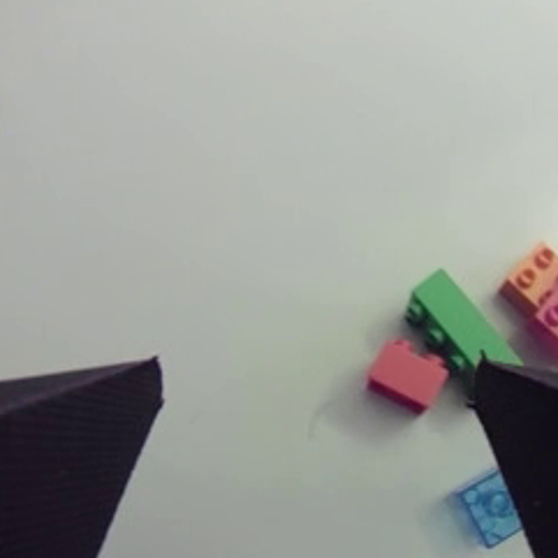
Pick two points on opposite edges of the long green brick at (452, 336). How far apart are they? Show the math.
True span ≈ 2.7 cm
Endpoints: (436, 351), (480, 313)
Apparent span = √((480 − 436)² + (351 − 313)²) = 58 px
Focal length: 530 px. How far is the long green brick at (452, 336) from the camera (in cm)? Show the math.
Distance from the camera = focal length × true span / apparent span = 530 × 2.7 / 58 = 24.7 cm
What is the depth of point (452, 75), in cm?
33.2
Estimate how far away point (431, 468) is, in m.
0.233
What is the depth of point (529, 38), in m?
0.344
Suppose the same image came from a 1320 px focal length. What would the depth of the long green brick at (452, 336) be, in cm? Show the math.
Distance from the camera = focal length × true span / apparent span = 1320 × 2.7 / 58 = 61.4 cm
